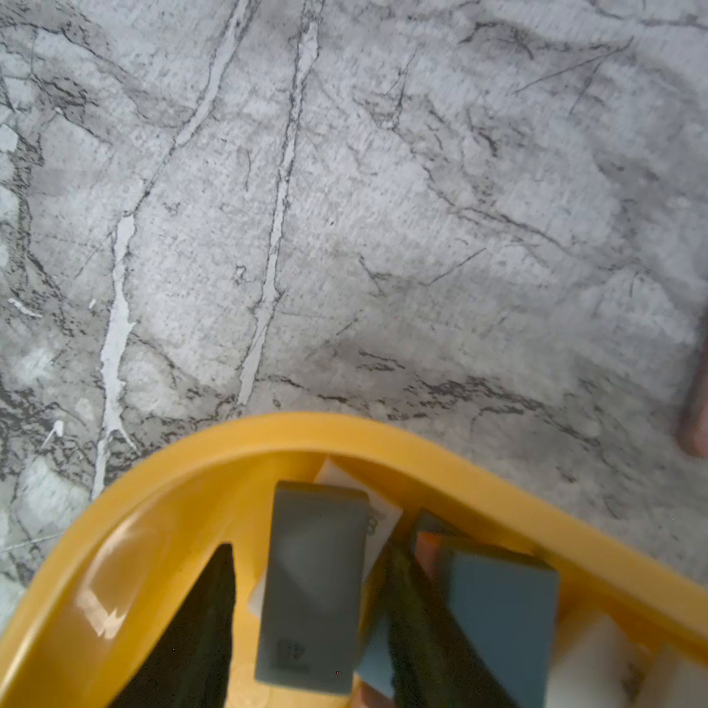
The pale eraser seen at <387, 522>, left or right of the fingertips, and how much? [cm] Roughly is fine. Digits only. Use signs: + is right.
2
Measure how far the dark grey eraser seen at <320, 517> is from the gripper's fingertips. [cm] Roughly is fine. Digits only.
1
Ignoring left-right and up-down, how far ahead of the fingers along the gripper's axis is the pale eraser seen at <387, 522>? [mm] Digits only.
16
